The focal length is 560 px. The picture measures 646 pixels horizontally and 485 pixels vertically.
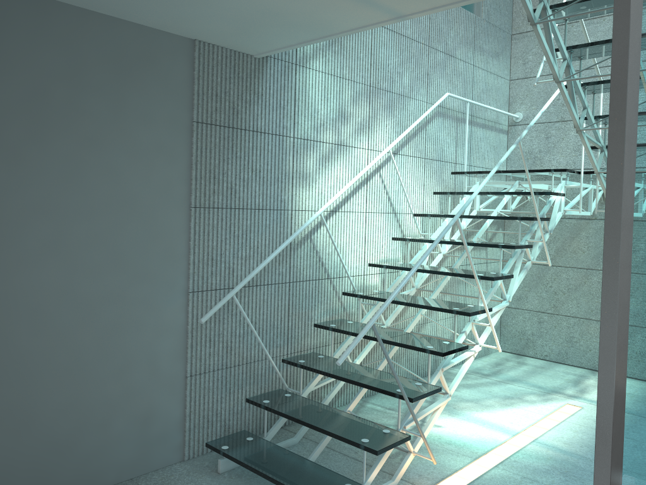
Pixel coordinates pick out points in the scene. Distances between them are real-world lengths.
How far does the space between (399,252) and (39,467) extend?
2457 millimetres

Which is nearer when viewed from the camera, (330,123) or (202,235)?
(202,235)

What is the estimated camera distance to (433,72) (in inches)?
161

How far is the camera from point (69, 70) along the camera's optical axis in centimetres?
223

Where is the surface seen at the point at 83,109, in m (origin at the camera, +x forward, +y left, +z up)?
(2.27, 0.97, 0.46)

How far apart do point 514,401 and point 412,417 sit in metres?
1.45

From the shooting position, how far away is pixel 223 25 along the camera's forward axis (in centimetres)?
242

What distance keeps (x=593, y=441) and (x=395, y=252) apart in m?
1.60

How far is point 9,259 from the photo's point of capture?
6.86 feet

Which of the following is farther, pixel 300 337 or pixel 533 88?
pixel 533 88

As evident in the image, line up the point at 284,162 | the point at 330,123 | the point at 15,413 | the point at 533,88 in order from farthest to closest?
the point at 533,88 → the point at 330,123 → the point at 284,162 → the point at 15,413

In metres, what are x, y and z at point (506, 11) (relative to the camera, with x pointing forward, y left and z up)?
(4.89, -1.61, 1.85)

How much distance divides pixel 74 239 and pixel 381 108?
2131 millimetres

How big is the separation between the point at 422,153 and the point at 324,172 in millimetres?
1045

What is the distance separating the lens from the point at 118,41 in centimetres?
237

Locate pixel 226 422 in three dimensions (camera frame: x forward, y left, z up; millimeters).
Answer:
(2841, 489, -1011)

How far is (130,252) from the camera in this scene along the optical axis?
8.01 feet

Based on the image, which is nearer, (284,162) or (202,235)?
(202,235)

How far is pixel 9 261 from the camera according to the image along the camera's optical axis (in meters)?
2.09

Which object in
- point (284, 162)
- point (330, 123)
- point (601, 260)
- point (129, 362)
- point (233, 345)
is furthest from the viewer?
point (601, 260)

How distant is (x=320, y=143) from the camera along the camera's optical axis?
3.26m

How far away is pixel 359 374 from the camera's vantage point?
8.90ft

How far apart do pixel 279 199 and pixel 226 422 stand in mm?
1184
